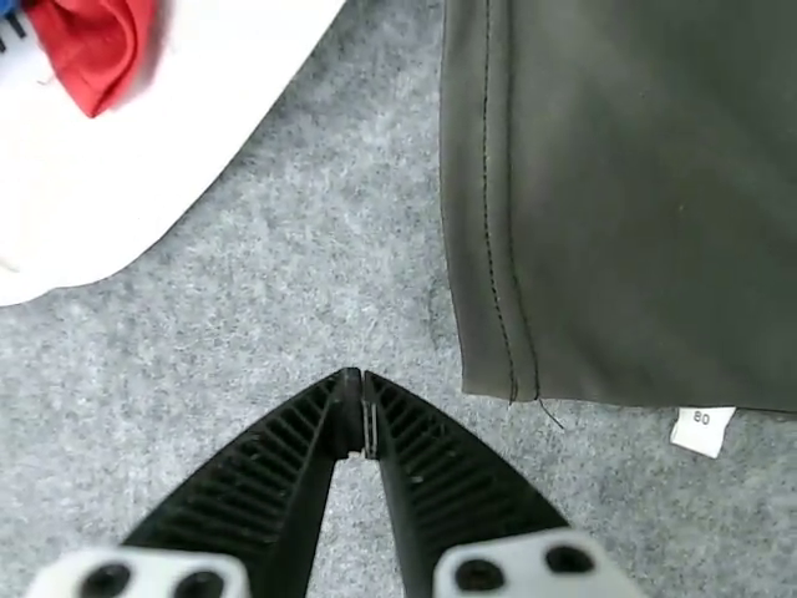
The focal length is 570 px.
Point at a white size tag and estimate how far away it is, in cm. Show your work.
Position in the image: (697, 430)
Edges: (677, 416), (723, 433)
Apparent size = √((723 − 677)² + (433 − 416)²) = 49 px
Actual size ≈ 1.4 cm
Distance = focal length × actual size ÷ apparent size = 570 × 1.4 ÷ 49 = 16.3 cm
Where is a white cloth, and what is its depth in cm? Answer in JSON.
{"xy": [113, 187], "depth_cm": 15.3}
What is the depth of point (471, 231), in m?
0.16
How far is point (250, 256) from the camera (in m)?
0.16
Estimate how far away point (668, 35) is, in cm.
14.7
